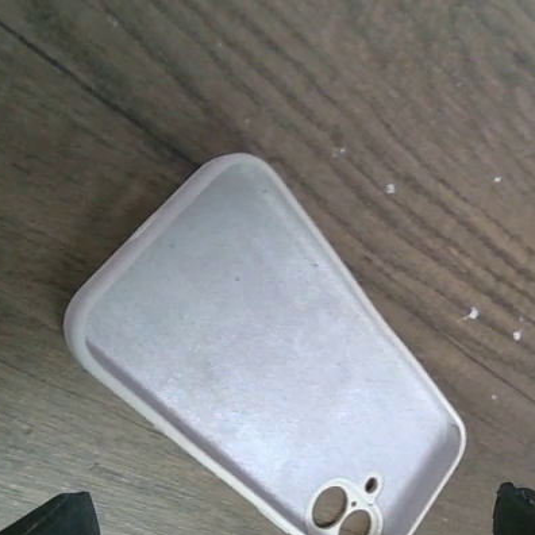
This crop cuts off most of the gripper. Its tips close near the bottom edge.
Current distance from fingertips to the phone case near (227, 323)? (Unit: inches) A rough figure will do. Around 3 inches
